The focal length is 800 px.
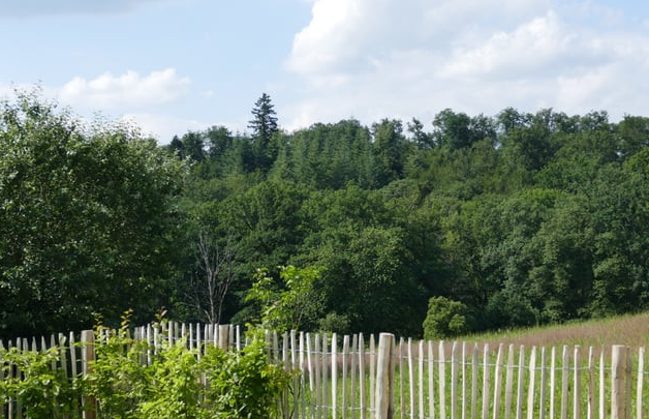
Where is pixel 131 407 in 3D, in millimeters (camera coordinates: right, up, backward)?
(-2531, -2594, -10572)

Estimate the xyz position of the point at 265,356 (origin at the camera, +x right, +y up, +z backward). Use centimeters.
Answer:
(-68, -169, -922)

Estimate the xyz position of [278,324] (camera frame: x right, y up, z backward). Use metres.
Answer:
(-0.55, -1.38, -9.62)

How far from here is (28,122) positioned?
1723cm

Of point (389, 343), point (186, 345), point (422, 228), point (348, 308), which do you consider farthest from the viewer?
point (422, 228)

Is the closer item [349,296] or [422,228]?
[349,296]

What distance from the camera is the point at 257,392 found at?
918cm

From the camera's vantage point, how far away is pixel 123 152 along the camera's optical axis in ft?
62.0

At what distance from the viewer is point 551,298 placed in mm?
51317

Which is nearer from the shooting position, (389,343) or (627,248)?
(389,343)

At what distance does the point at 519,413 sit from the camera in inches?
286

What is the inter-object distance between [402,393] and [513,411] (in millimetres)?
3112

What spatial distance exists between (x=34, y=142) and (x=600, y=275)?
40619 mm

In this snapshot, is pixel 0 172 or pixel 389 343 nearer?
pixel 389 343

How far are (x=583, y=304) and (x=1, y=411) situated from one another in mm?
45100

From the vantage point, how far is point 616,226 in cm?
5080

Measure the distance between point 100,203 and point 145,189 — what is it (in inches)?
53.0

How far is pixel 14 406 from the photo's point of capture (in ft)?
36.9

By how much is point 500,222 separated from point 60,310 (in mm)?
48290

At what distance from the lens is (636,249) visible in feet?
162

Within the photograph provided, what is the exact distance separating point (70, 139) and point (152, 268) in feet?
12.3

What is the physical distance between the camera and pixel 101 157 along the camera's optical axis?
18.3 metres

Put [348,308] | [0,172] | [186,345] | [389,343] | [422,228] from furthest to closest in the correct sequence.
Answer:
[422,228] > [348,308] > [0,172] > [186,345] > [389,343]
